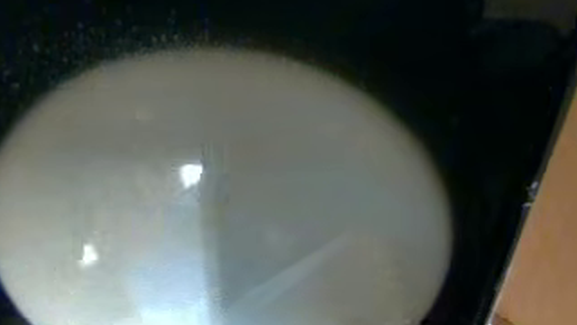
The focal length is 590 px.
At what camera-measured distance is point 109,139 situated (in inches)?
2.72

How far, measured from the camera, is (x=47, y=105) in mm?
67

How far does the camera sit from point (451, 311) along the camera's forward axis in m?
0.085

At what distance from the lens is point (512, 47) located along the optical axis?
6.6 cm

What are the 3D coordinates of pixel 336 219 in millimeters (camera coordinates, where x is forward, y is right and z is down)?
(77, 6, 7)

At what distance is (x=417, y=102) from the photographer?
0.227ft

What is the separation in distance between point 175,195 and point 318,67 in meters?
0.024

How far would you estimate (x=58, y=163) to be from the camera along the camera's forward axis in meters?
0.070

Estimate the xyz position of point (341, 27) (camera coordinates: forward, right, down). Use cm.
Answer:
(6.4, 0.6, -1.4)

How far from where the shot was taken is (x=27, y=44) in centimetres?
6.3

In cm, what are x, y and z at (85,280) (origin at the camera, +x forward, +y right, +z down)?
(7.9, -2.8, 1.6)

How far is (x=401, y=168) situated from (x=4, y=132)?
4.9 centimetres

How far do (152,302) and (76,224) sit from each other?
16 millimetres

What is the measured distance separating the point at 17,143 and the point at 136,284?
2.5 centimetres

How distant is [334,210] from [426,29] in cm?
2.5

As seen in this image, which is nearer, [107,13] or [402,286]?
[107,13]

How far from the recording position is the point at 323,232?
78mm

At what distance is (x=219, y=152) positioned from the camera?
71mm

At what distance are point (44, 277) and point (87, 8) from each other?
39 millimetres
